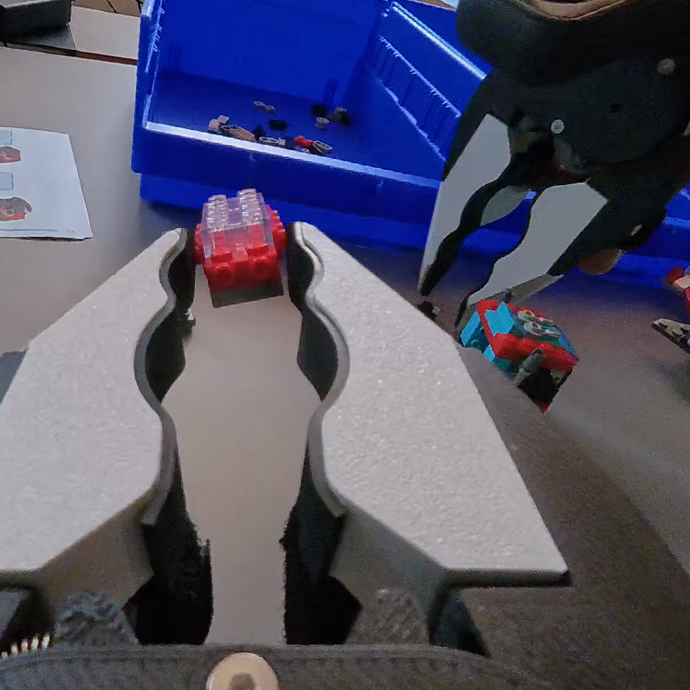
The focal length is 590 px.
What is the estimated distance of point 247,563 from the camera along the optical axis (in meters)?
0.193

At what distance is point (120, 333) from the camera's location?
0.305 ft

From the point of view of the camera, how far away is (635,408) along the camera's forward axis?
1.129 ft

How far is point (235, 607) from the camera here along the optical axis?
182 mm

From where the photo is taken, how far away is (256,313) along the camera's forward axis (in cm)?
29.0

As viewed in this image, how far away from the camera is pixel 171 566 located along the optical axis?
0.180 m

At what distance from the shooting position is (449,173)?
0.312 m

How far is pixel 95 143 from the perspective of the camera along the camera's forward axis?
368 mm

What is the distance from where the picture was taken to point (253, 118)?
0.486 meters

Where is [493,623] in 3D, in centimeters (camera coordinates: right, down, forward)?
(1.3, 2.7, 6.5)

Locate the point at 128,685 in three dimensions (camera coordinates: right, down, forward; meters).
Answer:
(-0.019, 0.029, 0.051)
